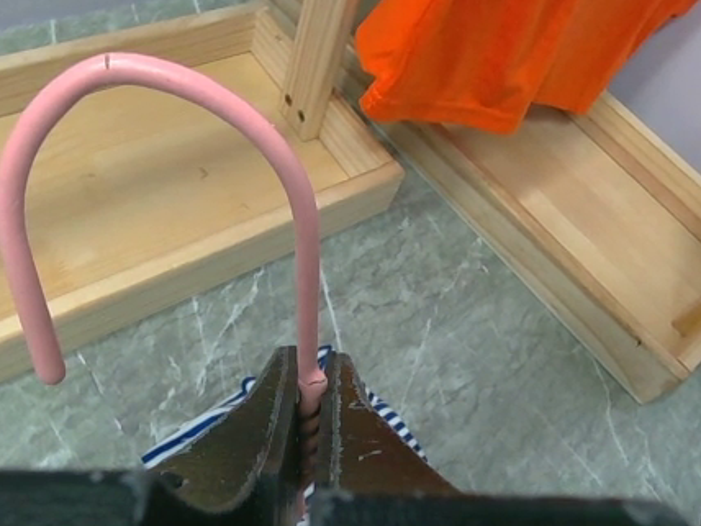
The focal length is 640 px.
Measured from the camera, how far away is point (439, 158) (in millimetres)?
601

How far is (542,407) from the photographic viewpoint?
0.522 metres

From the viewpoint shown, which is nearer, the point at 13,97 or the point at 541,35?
the point at 541,35

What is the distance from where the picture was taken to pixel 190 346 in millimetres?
471

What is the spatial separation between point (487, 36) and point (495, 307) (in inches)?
9.27

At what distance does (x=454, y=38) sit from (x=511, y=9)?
0.041 metres

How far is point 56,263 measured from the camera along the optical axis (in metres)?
0.474

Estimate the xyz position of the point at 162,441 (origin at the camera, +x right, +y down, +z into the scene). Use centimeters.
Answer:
(-12.6, 12.0, 42.4)

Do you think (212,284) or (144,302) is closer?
(144,302)

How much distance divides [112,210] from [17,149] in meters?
0.430

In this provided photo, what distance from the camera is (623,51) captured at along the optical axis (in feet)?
2.038

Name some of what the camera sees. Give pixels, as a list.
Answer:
- pink hanger (159, 66)

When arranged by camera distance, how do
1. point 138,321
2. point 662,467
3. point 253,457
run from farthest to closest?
point 662,467
point 138,321
point 253,457

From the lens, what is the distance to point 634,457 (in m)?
0.519

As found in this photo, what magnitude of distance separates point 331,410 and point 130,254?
1.398 feet

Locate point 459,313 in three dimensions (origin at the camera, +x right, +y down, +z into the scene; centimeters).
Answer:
(9.4, 4.4, 55.2)

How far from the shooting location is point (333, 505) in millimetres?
33

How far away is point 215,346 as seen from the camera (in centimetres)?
47.6
